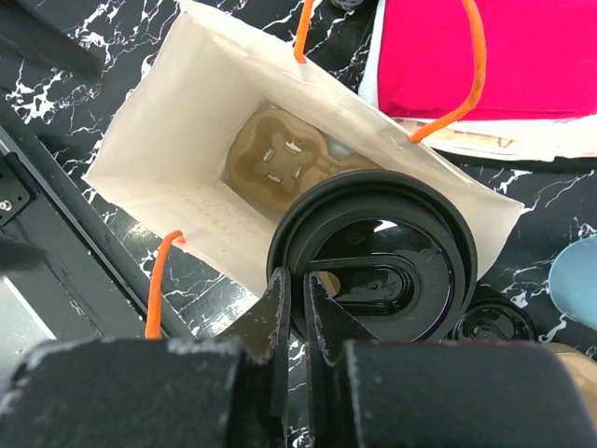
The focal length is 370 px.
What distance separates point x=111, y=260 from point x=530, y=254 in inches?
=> Around 21.4 inches
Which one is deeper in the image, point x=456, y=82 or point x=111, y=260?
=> Point x=111, y=260
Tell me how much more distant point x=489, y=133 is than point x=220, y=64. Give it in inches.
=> Around 5.2 inches
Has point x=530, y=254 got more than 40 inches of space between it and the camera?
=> Nope
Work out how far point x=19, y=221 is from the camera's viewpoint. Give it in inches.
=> Around 19.7 inches
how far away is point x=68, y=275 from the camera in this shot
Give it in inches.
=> Around 19.7 inches
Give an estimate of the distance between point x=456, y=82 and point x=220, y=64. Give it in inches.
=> Around 9.8 inches
